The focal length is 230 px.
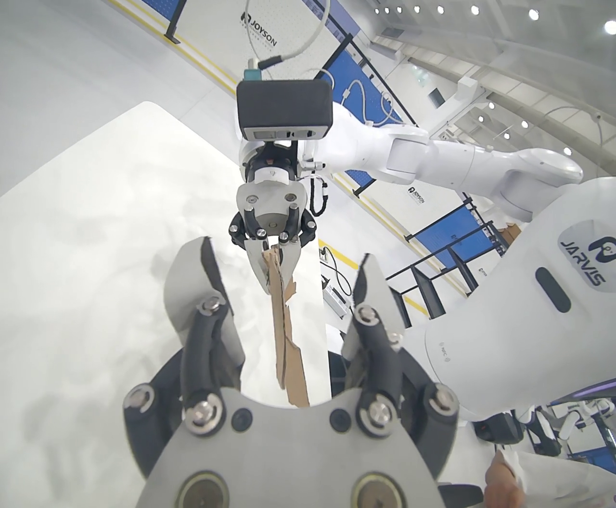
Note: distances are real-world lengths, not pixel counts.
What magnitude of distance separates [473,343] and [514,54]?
6009 millimetres

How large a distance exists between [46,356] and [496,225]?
2.358m

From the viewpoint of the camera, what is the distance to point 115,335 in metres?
0.271

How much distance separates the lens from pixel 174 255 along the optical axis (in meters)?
0.381

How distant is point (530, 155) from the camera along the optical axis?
0.405 meters

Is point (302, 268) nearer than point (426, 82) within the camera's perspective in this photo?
Yes

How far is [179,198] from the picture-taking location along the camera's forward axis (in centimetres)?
45.0

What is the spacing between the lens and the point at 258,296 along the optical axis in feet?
1.530

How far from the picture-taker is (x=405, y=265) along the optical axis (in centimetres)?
319.2

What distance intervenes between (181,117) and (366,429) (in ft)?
6.886

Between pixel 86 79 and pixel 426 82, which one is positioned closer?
pixel 86 79

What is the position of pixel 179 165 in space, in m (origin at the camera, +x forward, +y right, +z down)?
(0.495, -0.252, -0.202)

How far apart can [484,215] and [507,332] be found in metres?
4.062

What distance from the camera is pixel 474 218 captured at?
325.8cm

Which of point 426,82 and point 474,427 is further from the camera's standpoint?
point 426,82

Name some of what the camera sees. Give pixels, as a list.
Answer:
- thin cardboard [286,332]

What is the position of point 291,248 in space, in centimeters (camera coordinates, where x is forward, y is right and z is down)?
(21.0, -0.3, -0.8)

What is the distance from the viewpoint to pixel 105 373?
0.805 ft
